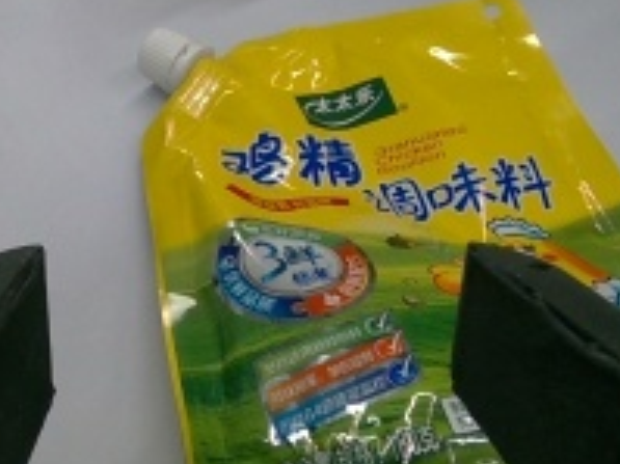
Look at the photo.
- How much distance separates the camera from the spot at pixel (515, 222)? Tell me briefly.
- I'd estimate 0.215 metres.
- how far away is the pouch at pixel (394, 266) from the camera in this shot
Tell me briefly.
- Its depth is about 0.180 metres.
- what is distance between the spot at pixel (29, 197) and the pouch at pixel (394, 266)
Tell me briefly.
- I'd say 0.118 metres.
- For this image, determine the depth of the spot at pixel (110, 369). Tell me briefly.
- It's about 0.174 metres away.
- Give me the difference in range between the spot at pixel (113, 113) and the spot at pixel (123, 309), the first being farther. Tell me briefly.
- About 0.055 metres.
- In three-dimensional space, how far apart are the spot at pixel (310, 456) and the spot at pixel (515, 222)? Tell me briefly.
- I'd say 0.107 metres.
